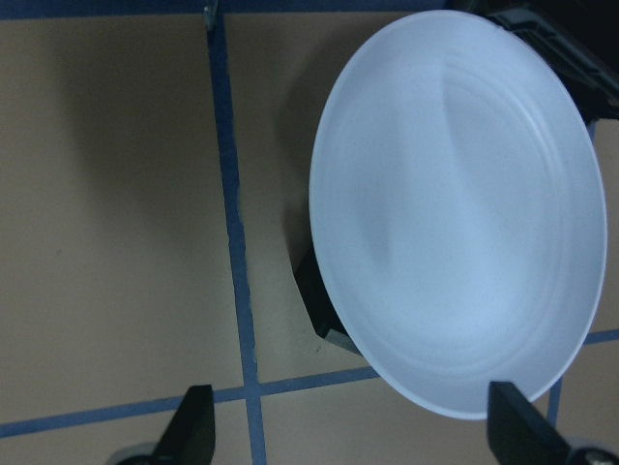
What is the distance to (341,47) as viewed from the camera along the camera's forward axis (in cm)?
25.3

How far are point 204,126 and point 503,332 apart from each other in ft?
0.68

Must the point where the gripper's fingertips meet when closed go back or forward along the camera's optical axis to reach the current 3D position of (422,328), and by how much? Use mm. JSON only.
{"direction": "forward", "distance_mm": 90}

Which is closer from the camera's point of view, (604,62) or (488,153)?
(604,62)

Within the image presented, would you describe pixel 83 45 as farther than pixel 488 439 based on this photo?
Yes

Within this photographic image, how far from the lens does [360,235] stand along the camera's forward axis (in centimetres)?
24.2

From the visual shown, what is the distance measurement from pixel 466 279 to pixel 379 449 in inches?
6.13

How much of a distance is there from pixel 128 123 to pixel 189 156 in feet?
0.12

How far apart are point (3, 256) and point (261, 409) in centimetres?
18.3

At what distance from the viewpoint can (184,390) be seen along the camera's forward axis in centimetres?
28.9

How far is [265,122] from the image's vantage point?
256 millimetres

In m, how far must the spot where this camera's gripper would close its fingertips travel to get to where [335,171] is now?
0.11

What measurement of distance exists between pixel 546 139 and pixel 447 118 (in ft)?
0.20

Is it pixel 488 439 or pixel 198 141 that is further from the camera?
pixel 198 141

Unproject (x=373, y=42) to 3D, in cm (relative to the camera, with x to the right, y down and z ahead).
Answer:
(2.8, -8.7, 20.4)

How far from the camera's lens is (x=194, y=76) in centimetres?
24.2

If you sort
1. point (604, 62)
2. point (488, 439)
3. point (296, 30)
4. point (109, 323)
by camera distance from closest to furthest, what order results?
point (488, 439), point (604, 62), point (296, 30), point (109, 323)

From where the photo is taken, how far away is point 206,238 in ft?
0.88

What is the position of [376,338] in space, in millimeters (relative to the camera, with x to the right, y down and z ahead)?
(33, 53, 227)

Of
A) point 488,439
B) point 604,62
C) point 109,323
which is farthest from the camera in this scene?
point 109,323

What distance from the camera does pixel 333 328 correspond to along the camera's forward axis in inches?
8.52

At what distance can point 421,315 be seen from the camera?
25.4cm

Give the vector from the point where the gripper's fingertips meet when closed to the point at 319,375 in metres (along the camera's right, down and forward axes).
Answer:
(-0.007, 0.039, 0.147)

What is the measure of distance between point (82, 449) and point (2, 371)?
71mm

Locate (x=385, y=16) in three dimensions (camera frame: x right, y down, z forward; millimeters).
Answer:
(41, -123, 253)

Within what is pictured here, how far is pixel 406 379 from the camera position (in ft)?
0.72

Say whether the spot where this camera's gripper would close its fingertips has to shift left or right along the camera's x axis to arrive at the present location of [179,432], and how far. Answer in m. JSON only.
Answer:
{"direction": "left", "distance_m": 0.047}
